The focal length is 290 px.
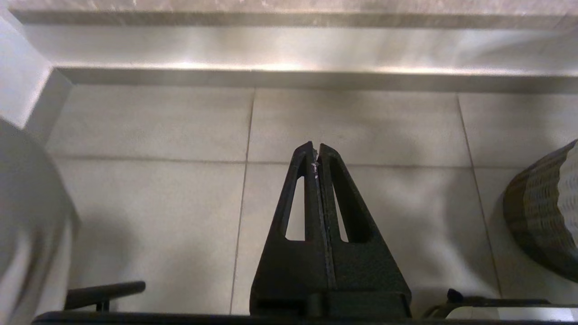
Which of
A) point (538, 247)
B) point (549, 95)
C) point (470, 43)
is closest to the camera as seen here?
point (538, 247)

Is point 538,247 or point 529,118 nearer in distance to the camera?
point 538,247

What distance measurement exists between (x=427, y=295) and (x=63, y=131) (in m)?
1.037

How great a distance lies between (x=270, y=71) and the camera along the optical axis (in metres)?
0.809

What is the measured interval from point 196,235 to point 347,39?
1.971 feet

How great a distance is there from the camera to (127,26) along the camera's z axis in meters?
0.706

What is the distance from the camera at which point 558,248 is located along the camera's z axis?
0.532 metres

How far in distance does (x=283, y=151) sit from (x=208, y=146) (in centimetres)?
20.2

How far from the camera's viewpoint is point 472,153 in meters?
0.774

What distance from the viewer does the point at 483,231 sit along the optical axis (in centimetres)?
70.0

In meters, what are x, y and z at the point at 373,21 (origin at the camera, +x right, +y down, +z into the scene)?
(0.180, -0.311, 0.637)

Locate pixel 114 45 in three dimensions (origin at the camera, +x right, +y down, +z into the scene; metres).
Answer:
(-0.452, -0.311, 0.761)

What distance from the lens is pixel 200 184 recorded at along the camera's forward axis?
2.509 ft

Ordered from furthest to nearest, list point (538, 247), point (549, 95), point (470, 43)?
1. point (549, 95)
2. point (470, 43)
3. point (538, 247)

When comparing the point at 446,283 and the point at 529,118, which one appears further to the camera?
the point at 529,118

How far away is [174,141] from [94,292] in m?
0.415

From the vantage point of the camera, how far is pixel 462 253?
68.2 centimetres

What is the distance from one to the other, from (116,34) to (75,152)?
34.0 centimetres

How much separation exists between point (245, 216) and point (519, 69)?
0.803 m

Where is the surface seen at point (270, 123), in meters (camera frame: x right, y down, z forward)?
(-0.054, -0.117, 0.825)

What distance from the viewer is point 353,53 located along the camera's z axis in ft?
2.483

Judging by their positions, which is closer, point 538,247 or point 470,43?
point 538,247

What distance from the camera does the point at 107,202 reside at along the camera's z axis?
75.3cm
